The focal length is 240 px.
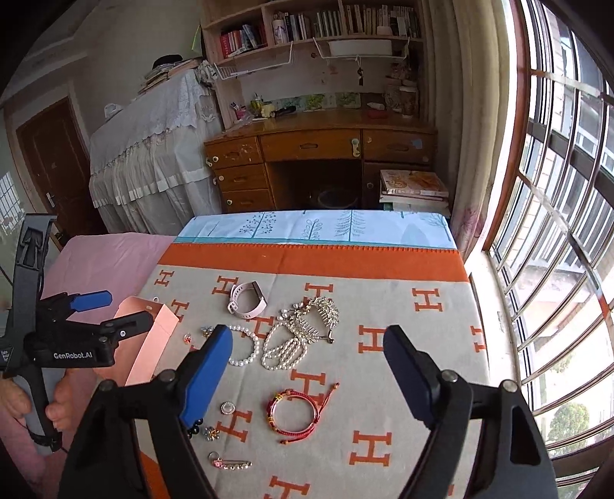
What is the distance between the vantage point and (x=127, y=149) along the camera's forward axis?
1.15 m

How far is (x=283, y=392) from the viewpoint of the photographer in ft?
0.86

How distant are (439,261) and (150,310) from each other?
54.4cm

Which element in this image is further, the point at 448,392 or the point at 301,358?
the point at 301,358

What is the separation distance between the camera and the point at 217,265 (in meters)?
0.45

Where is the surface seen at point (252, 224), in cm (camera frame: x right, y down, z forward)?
(-13.0, -9.5, 53.9)

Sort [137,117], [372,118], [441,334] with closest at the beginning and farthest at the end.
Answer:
[441,334], [372,118], [137,117]

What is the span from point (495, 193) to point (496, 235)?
0.35 metres

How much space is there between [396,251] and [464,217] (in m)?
0.41

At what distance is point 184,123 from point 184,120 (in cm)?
1.8

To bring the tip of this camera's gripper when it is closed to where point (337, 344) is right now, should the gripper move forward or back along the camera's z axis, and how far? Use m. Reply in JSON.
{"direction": "forward", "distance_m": 0.177}

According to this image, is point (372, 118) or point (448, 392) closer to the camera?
point (448, 392)

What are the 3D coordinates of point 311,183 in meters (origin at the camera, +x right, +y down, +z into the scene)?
(0.022, -0.521, 1.449)

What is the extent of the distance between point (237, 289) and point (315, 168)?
3.899ft

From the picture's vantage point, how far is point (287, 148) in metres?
1.03

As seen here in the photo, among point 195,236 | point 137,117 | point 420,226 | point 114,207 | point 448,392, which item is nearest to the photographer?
point 448,392

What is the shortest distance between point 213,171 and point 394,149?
0.98 metres

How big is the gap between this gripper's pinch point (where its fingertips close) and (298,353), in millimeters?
196

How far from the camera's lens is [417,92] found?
2.803 feet

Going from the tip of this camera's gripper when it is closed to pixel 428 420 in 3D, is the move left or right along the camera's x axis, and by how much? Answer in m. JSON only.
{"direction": "right", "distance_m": 0.040}

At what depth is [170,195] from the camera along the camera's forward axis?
1.26m

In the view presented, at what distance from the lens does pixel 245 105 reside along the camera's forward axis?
129.2cm

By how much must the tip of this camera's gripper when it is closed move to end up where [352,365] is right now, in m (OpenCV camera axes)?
(0.056, 0.094, 0.153)

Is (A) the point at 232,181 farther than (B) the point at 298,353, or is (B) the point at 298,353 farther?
(A) the point at 232,181

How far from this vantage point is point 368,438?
211 millimetres

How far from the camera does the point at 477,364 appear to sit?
24.0cm

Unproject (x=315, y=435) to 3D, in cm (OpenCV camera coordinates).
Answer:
(0.9, 20.1, 22.3)
